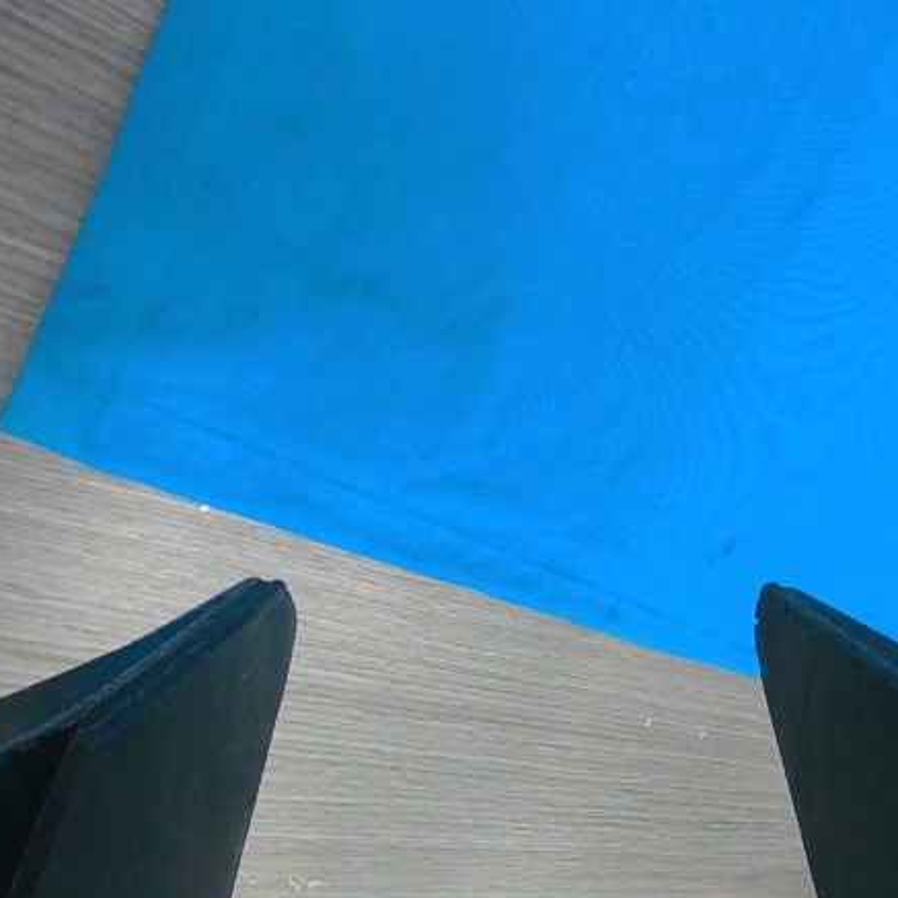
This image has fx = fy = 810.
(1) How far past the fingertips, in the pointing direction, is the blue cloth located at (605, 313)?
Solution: ~5.1 in
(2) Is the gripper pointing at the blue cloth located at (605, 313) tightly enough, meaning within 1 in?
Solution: nope
